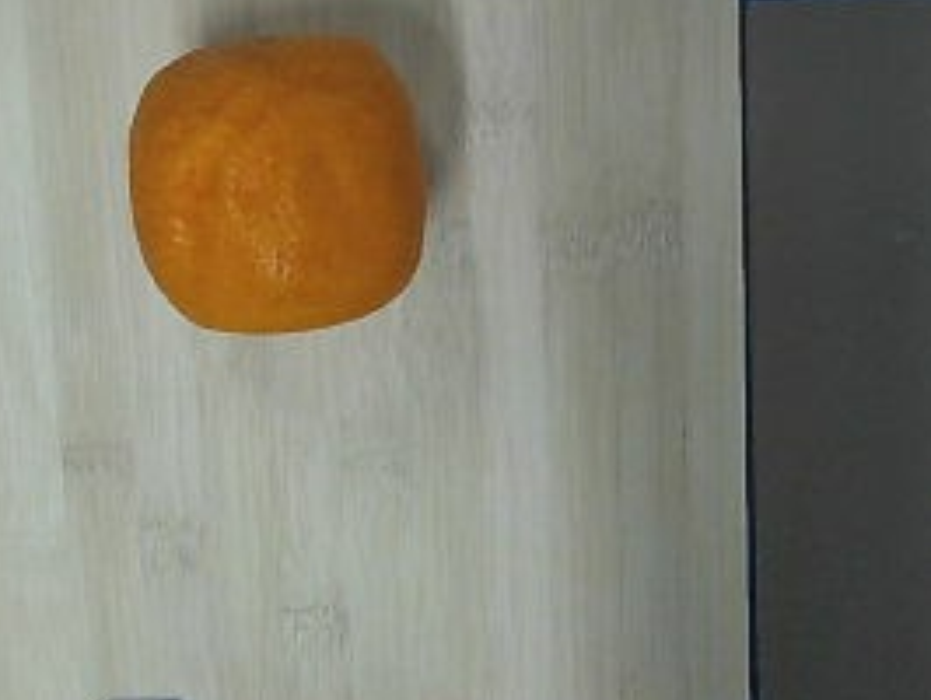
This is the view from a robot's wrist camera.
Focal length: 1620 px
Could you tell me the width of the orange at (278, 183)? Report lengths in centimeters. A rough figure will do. 7 centimeters.
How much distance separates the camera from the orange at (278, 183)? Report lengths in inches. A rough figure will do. 14 inches.
